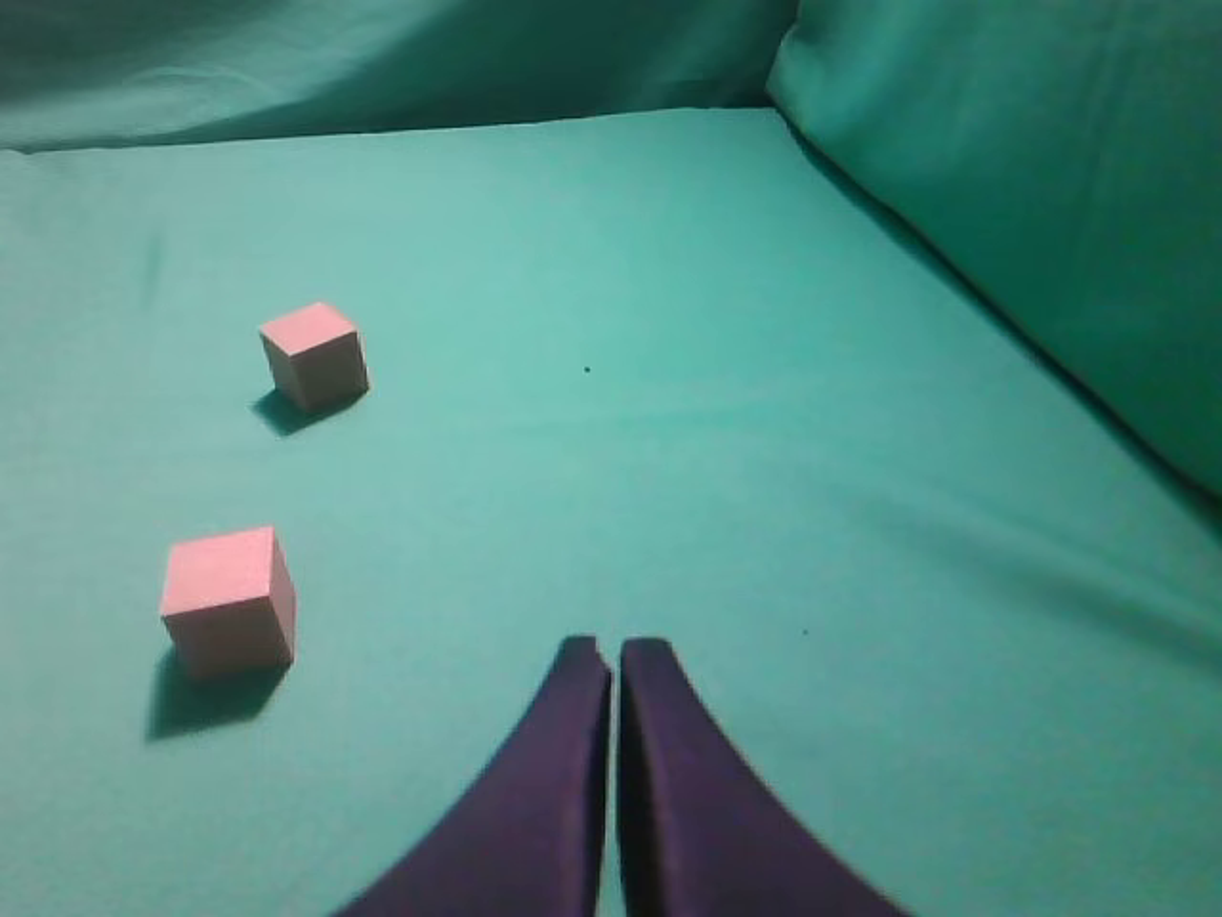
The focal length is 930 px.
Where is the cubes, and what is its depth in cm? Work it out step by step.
Position in the image: (312, 356)
Opposite edges: (300, 308), (333, 408)
Apparent size = √((333 - 300)² + (408 - 308)²) = 105 px
Real size ≈ 4.5 cm
Depth = focal length × real size / apparent size = 930 × 4.5 / 105 = 39.9 cm
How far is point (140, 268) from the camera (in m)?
0.507
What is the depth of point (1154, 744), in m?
0.252
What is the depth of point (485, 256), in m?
0.501
